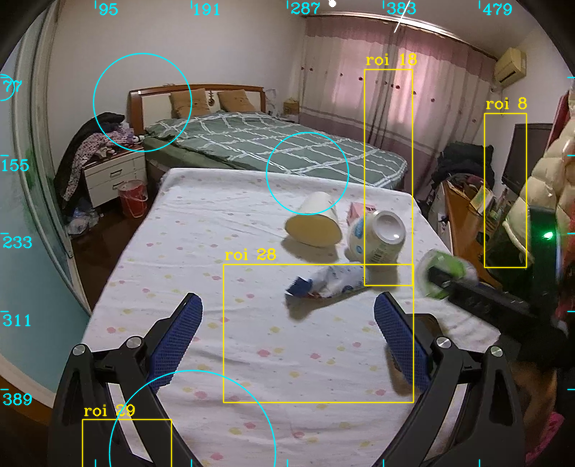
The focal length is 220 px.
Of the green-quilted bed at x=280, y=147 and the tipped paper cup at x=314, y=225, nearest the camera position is the tipped paper cup.
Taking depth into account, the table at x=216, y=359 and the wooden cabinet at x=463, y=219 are 150 cm apart.
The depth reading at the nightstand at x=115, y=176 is 140 cm.
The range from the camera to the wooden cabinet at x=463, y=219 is 106 cm.
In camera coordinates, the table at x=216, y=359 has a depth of 18 cm.
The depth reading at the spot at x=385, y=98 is 239 cm.
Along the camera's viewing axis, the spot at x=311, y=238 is 33 cm out.
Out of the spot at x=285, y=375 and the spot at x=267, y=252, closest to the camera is the spot at x=285, y=375.
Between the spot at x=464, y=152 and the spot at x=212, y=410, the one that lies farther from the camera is the spot at x=464, y=152.
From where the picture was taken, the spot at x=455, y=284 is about 16 cm away.
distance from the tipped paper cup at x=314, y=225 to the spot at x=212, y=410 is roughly 27 cm
